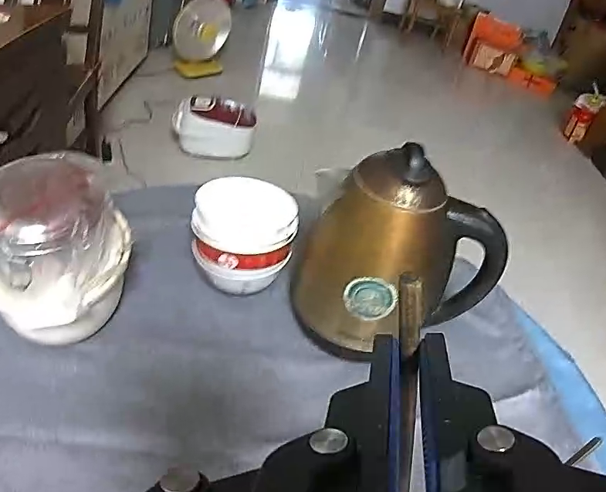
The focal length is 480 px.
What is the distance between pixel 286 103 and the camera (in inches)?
94.17

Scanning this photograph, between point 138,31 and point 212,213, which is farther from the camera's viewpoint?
point 138,31

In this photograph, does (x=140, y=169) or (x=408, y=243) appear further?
(x=140, y=169)

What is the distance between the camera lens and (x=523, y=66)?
143.02 inches

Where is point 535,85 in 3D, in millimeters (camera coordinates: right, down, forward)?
(2025, -1443, 3682)

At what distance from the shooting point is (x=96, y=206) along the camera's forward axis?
1.444 feet

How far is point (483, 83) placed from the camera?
11.039 feet

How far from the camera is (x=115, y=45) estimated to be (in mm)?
1918

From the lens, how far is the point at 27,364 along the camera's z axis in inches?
17.32

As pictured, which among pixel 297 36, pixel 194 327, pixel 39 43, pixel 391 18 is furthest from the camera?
pixel 391 18

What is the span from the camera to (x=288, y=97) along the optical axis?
2.44m

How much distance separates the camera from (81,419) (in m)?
0.41

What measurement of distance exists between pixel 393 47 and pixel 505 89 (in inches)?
38.50

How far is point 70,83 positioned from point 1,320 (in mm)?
1001

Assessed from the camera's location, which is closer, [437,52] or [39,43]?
[39,43]

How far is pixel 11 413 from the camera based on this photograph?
393 mm

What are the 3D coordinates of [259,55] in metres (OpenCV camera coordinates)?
(-0.311, -1.192, 2.851)

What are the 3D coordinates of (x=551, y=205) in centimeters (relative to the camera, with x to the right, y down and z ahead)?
(122.8, -19.7, 212.4)

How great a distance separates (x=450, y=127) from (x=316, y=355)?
2371mm

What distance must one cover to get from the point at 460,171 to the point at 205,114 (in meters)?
1.24

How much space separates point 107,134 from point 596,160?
114.29 inches

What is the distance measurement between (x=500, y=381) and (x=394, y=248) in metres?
0.24

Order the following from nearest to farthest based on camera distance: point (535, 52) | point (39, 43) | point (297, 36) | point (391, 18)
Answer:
point (39, 43)
point (297, 36)
point (535, 52)
point (391, 18)
